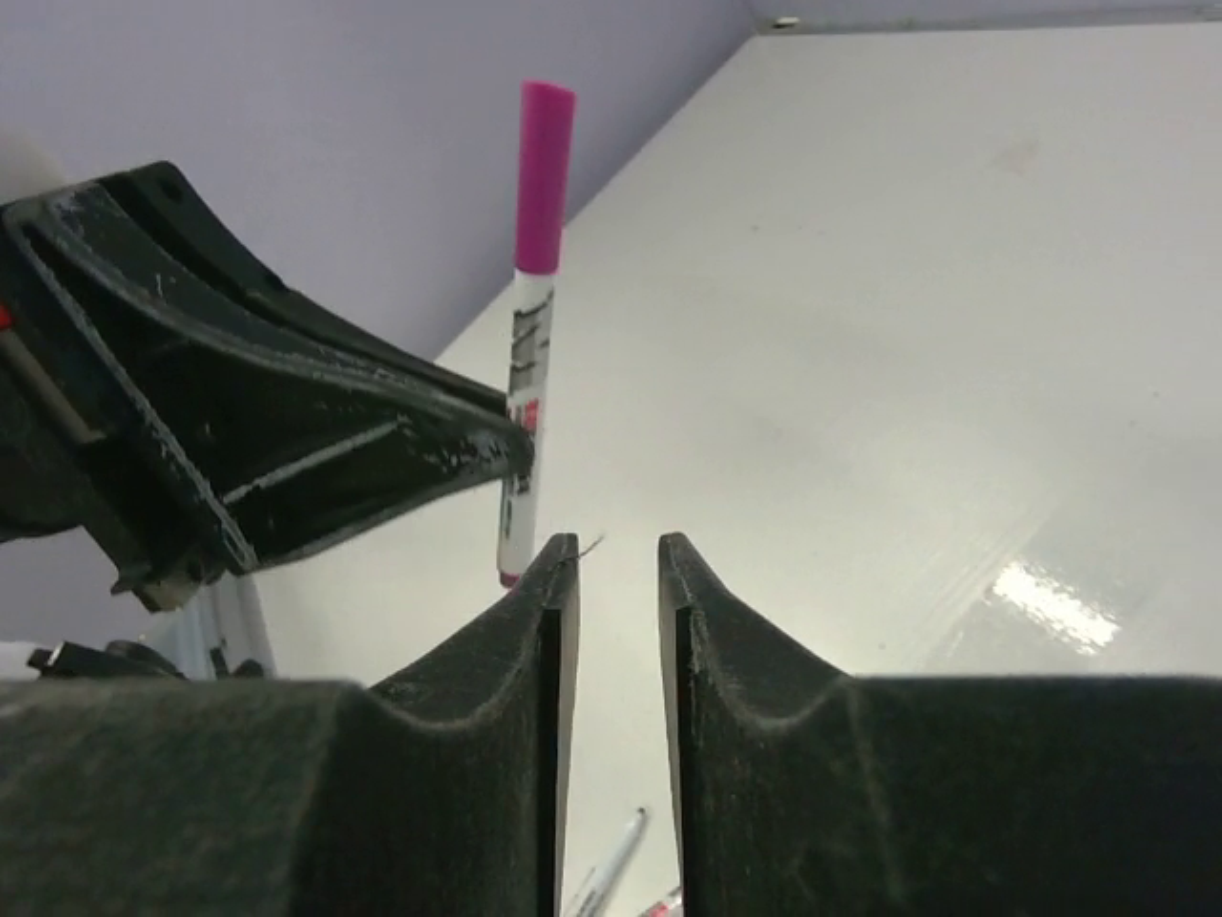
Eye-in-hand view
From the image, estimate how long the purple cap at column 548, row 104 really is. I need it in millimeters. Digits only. 40
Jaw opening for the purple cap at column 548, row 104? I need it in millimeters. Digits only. 10
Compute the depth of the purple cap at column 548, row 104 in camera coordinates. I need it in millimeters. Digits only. 157
